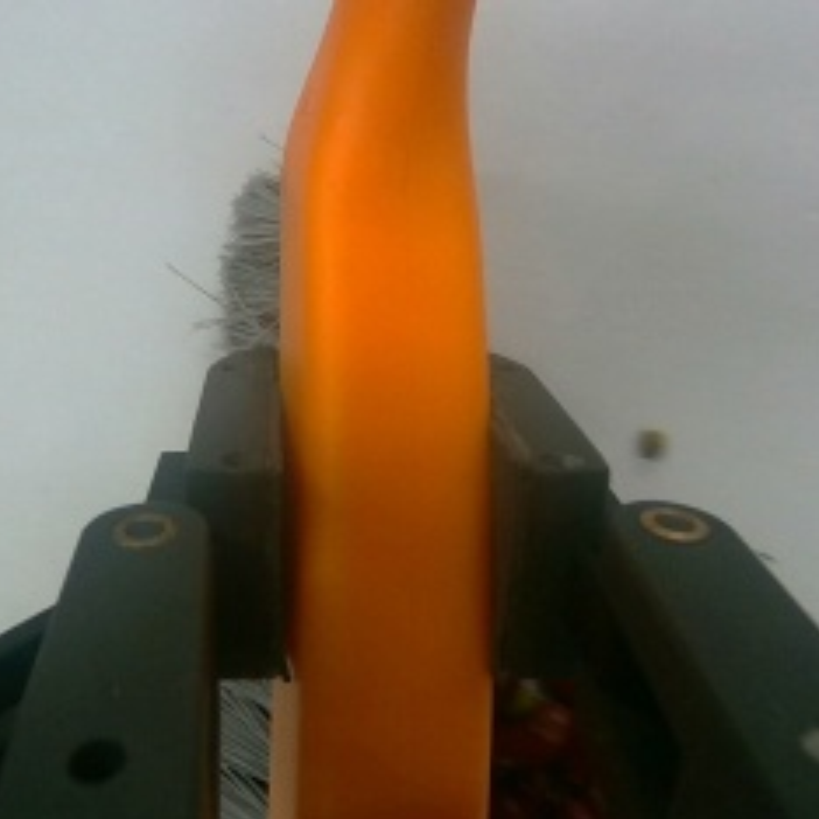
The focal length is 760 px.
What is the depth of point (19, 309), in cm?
17.5
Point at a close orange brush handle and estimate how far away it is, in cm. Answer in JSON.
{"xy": [383, 715], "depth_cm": 7.8}
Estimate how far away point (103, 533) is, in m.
0.07
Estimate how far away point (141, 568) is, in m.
0.07
